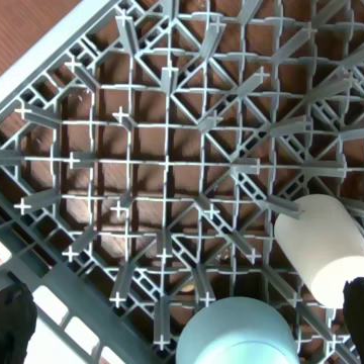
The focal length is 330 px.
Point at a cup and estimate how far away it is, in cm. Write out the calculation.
Pixel: (325, 251)
Edge pixels: (295, 269), (359, 227)
Apparent size = sqrt((359 - 295)**2 + (269 - 227)**2) = 77 px
Real size ~ 6.8 cm
Depth = focal length * real size / apparent size = 330 * 6.8 / 77 = 29.1 cm
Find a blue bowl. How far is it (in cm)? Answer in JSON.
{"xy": [238, 332], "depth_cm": 28.0}
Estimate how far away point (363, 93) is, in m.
0.349
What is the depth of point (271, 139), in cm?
34.5
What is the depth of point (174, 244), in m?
0.353
